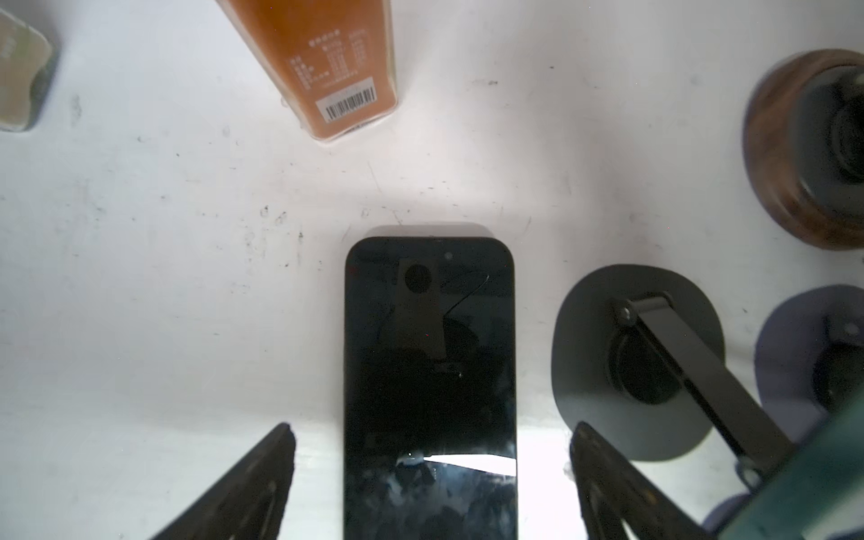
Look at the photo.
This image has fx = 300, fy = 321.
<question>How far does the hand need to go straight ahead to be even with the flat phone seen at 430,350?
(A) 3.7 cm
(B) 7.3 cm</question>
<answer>(A)</answer>
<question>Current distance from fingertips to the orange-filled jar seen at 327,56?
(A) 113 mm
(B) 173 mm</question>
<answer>(A)</answer>
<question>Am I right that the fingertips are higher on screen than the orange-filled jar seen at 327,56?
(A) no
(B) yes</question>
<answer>(A)</answer>
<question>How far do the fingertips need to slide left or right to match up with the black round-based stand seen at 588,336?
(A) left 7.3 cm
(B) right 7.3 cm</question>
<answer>(B)</answer>
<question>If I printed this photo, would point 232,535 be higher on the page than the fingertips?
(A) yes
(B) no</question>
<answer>(B)</answer>
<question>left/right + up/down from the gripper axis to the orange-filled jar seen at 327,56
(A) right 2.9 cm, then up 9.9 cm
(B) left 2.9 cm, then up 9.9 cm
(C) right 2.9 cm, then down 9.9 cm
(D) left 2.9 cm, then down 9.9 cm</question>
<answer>(B)</answer>
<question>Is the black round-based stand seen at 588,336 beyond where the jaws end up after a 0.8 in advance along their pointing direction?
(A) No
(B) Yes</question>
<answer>(B)</answer>
